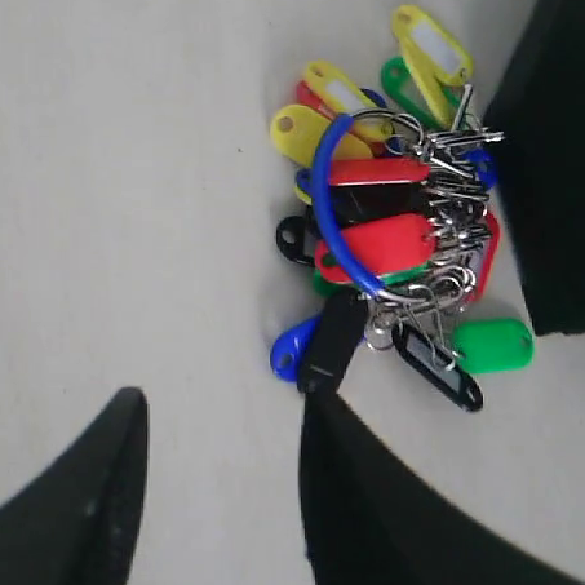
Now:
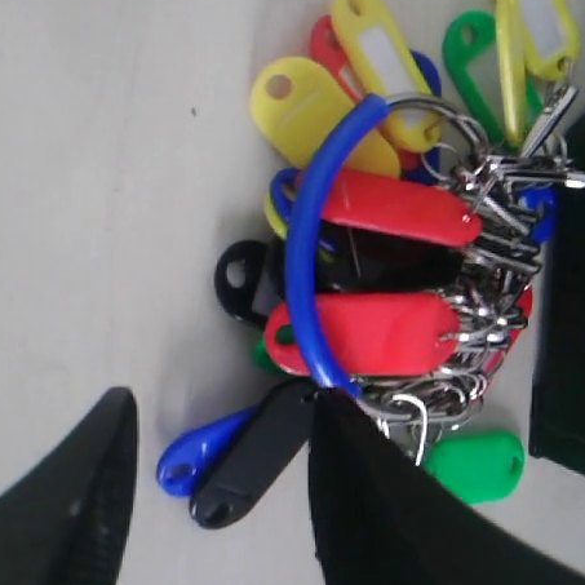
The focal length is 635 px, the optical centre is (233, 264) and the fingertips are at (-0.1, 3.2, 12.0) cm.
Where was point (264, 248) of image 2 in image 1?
[302, 218]
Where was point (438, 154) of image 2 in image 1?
[397, 142]
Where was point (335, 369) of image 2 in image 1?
[365, 274]
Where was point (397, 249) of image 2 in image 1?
[382, 196]
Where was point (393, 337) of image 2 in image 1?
[394, 246]
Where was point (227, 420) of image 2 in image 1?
[306, 323]
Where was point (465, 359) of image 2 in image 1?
[452, 260]
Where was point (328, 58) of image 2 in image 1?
[310, 102]
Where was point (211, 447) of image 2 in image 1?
[300, 341]
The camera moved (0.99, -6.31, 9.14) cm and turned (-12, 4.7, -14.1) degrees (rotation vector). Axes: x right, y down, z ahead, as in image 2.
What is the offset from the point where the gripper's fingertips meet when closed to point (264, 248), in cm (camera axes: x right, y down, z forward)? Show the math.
Match in image 1: (302, 218)
Lens distortion: small
Corrected for the turn = (302, 218) rotated by (12, -4.7, 14.1) degrees = (278, 95)
Shift in y = 95 - 248 = -153 px
Pixels from centre = 95 - 264 = -169 px
Depth = (focal length · move down - pixels from centre · move ahead) / shift = (635 · (-6.31) - (-169) · 9.14) / (-153) = (-4006.85 - (-1544.66)) / (-153) = -2462.19 / (-153) = 16.1 cm
Right of the camera = (x - centre x) · depth / focal length = (264 - 233) · 16.1 / 635 = 0.8 cm
Down from the camera = (y - centre y) · depth / focal length = (248 - 264) · 16.1 / 635 = -0.4 cm
From the fingertips = (right, down, depth) - fingertips = (0.8, -0.4, 16.1) - (-0.1, 3.2, 12.0) = (0.9, -3.6, 4.1) cm
Would the fingertips close on that exact spot? no
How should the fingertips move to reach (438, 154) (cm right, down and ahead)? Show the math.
Match in image 1: (397, 142)
Lens distortion: small
Corrected for the turn = (397, 142) rotated by (12, -4.7, 14.1) degrees = (393, 42)
Shift in y = 42 - 154 = -112 px
Pixels from centre = 42 - 264 = -222 px
Depth = (focal length · move down - pixels from centre · move ahead) / shift = (635 · (-6.31) - (-222) · 9.14) / (-112) = (-4006.85 - (-2029.08)) / (-112) = -1977.77 / (-112) = 17.7 cm
Right of the camera = (x - centre x) · depth / focal length = (438 - 233) · 17.7 / 635 = 5.7 cm
Down from the camera = (y - centre y) · depth / focal length = (154 - 264) · 17.7 / 635 = -3.1 cm
From the fingertips = (right, down, depth) - fingertips = (5.7, -3.1, 17.7) - (-0.1, 3.2, 12.0) = (5.8, -6.3, 5.7) cm
Would the fingertips close on that exact spot? no
